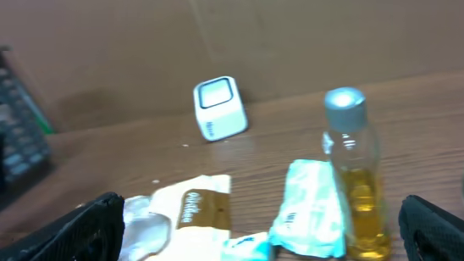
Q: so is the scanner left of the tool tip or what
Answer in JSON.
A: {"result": true}
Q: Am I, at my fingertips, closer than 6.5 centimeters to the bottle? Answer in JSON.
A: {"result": false}
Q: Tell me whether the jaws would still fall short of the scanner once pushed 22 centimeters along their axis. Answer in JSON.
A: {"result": true}
